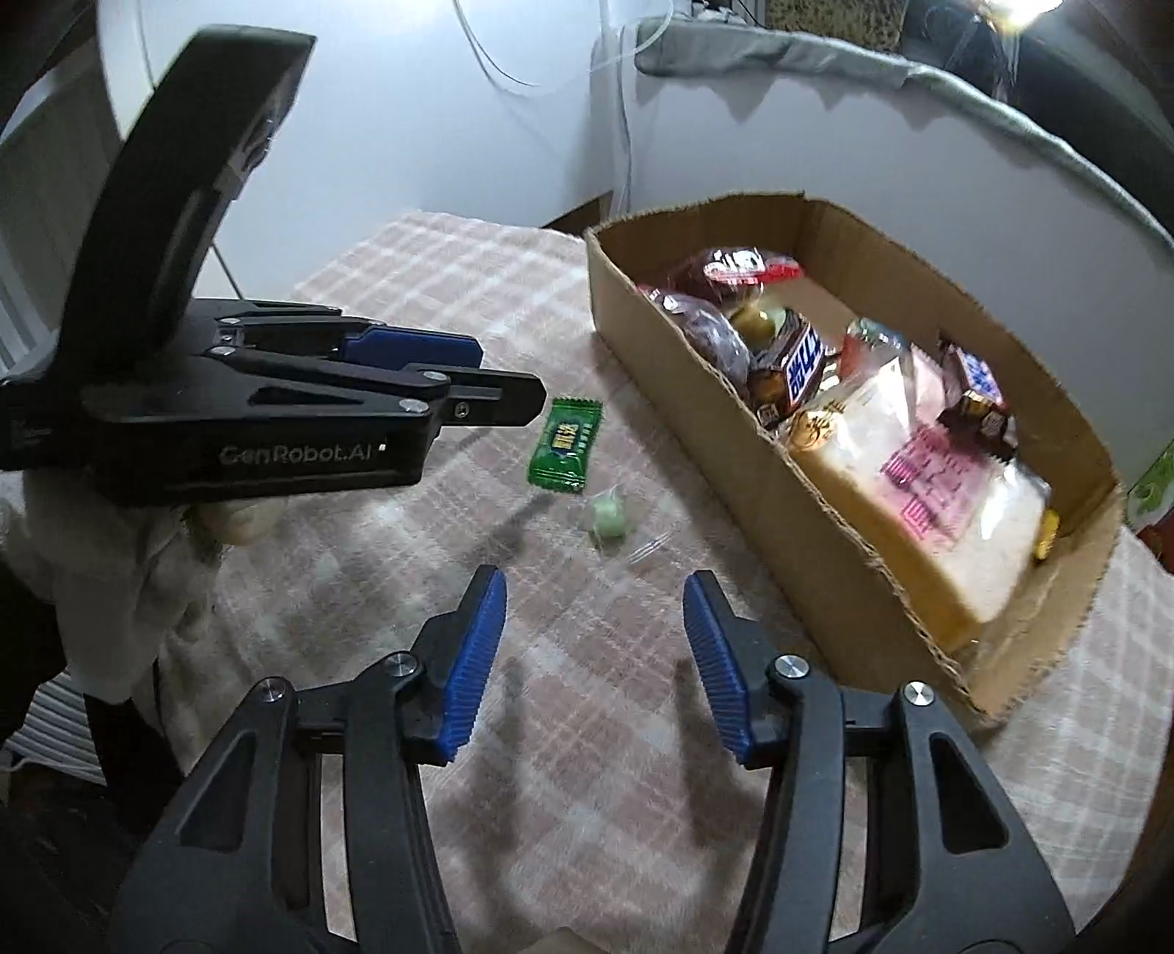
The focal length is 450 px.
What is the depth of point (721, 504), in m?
0.182
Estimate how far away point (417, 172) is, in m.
0.415
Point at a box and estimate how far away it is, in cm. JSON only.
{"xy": [808, 514], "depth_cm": 11.5}
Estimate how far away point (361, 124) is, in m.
0.323
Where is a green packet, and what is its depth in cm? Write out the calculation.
Location: (566, 444)
Edges: (540, 437), (590, 449)
Apparent size = √((590 − 540)² + (449 − 437)²) = 51 px
Actual size ≈ 2.3 cm
Distance from the camera = focal length × actual size ÷ apparent size = 450 × 2.3 ÷ 51 = 20.3 cm
